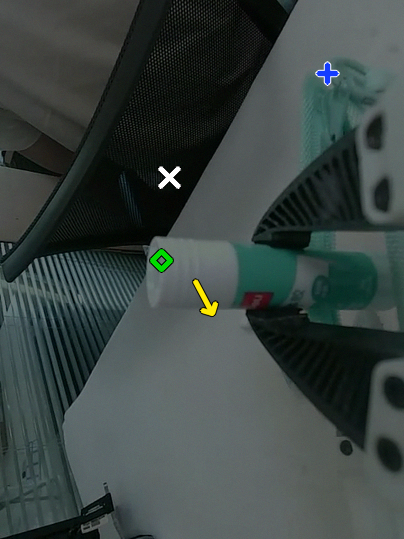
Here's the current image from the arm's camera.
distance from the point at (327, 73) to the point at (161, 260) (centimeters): 34.1
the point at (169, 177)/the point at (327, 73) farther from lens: point at (169, 177)
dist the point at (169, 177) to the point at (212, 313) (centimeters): 20.1
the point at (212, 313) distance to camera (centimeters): 45.0
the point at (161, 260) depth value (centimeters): 11.7
